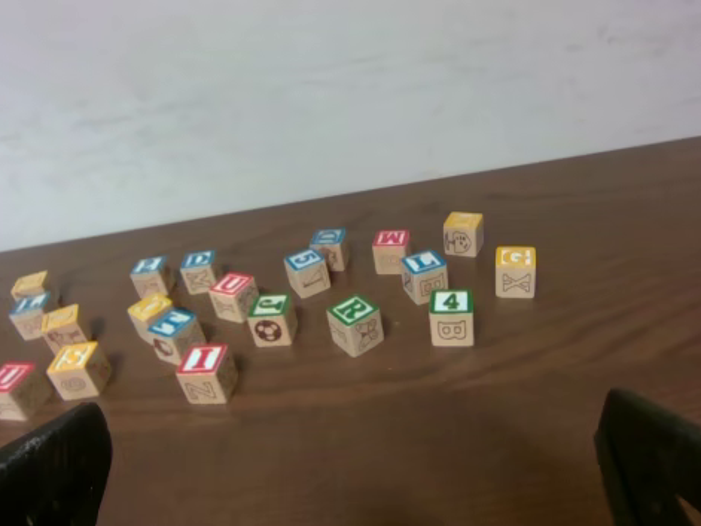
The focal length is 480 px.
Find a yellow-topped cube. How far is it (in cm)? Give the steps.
Position in the image: (465, 222)
Edges: (463, 212), (463, 255)
Apparent size = 255 - 212 = 43 px
Real size ≈ 4.0 cm
Distance = focal length · real size / apparent size = 480 · 4.0 / 43 = 44.7 cm
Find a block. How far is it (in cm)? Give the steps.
Position in the image: (356, 328)
Edges: (332, 337), (380, 313)
Apparent size = √((380 - 332)² + (337 - 313)²) = 54 px
Real size ≈ 4.2 cm
Distance = focal length · real size / apparent size = 480 · 4.2 / 54 = 37.3 cm
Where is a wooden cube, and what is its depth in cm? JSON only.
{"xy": [78, 371], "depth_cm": 35.5}
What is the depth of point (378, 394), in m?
0.325
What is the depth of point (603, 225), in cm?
45.5
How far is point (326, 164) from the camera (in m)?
0.602
